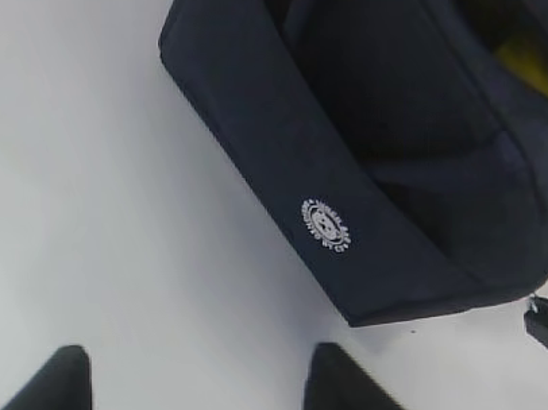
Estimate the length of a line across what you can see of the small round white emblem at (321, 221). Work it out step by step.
True size ~ 3.2 cm
Edge pixels: (303, 202), (347, 247)
Size in the image = sqrt((347 - 303)**2 + (247 - 202)**2) = 63 px
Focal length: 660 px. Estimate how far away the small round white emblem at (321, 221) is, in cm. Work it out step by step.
Depth = focal length * true size / size in the image = 660 * 3.2 / 63 = 33.5 cm
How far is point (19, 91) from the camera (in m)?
0.39
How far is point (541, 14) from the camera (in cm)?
28.1
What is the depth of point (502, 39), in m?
0.31
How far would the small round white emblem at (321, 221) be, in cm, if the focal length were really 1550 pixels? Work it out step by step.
Depth = focal length * true size / size in the image = 1550 * 3.2 / 63 = 78.7 cm
